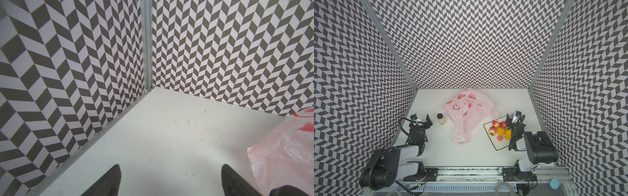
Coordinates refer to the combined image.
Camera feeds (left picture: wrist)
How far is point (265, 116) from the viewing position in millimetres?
411

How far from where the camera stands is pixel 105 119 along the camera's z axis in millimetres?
360

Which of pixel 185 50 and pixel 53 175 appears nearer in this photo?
pixel 53 175

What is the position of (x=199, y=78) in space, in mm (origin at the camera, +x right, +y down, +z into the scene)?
(139, -115, 472)

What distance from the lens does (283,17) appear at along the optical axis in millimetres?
316

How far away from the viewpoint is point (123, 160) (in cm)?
23.4

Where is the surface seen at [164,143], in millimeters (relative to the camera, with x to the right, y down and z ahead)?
(-7, 87, 275)

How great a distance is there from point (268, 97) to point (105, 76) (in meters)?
0.58

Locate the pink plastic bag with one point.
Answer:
[285, 152]

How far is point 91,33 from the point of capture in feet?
0.84

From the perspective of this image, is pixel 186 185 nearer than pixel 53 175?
Yes

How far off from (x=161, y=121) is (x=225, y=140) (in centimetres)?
18.3

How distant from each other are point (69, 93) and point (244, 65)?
53.5cm

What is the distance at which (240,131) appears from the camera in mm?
332

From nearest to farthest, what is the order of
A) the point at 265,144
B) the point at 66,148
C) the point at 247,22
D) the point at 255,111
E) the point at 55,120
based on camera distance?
the point at 265,144
the point at 55,120
the point at 66,148
the point at 247,22
the point at 255,111

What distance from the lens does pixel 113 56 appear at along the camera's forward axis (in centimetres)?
33.1

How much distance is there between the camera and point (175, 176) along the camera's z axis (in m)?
0.22

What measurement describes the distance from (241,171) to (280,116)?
345 millimetres
